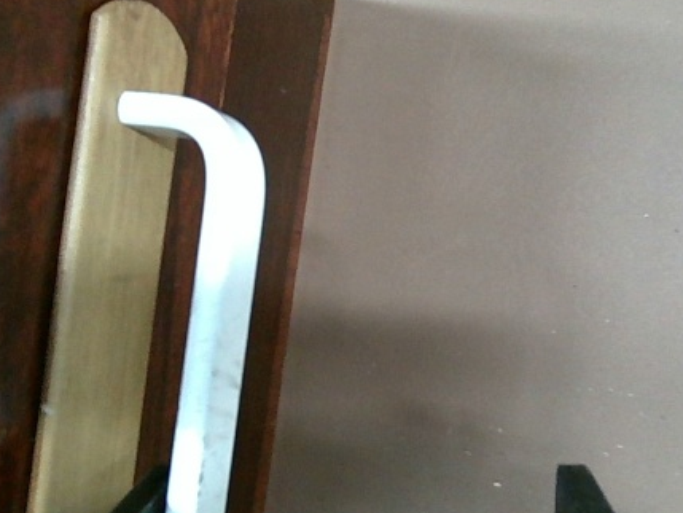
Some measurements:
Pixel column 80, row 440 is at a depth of 5.7 inches.
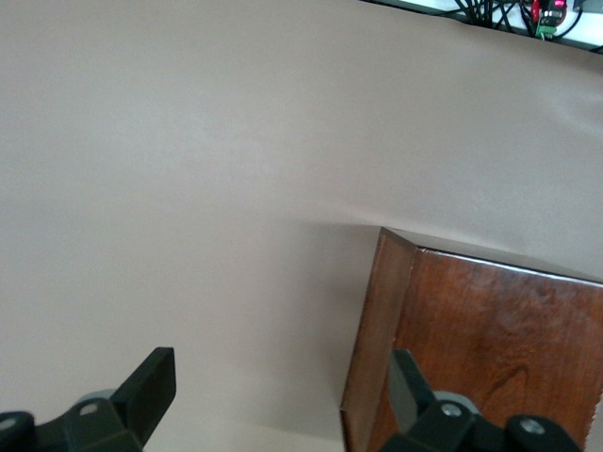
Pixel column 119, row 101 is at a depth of 23.9 inches.
